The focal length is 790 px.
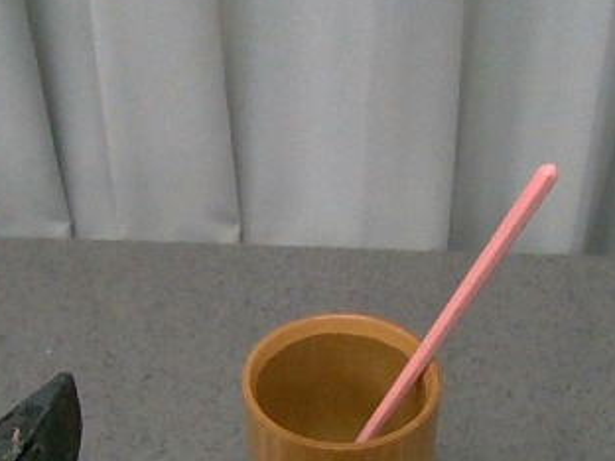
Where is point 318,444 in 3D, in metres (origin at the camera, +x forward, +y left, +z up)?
(0.296, -0.004, -0.080)

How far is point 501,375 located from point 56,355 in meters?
0.297

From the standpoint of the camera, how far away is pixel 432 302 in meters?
0.577

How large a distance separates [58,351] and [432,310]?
263mm

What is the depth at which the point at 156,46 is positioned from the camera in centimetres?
55.0

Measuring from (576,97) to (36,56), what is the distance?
1.319 feet

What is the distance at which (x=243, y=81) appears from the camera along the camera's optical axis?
1.958 ft

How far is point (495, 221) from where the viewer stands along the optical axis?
0.657 meters

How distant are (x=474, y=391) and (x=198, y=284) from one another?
221 mm

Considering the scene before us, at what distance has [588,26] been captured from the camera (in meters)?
0.543

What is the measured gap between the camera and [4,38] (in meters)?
0.561

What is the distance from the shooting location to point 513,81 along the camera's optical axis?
59.2 centimetres

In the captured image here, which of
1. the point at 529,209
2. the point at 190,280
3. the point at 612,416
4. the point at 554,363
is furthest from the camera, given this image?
the point at 190,280

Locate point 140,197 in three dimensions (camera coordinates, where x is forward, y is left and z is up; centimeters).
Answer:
(62.7, 13.2, 2.6)

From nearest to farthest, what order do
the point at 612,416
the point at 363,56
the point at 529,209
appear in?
the point at 529,209, the point at 612,416, the point at 363,56

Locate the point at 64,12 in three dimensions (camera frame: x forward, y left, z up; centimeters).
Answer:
(57.2, 17.8, 15.9)

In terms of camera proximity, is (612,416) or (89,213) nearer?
(612,416)

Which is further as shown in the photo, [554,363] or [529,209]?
[554,363]

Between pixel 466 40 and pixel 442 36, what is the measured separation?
35 millimetres

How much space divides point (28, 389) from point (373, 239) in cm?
28.2

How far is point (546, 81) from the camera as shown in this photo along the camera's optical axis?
1.897 ft

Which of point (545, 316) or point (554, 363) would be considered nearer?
point (554, 363)

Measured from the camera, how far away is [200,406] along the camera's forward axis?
491mm
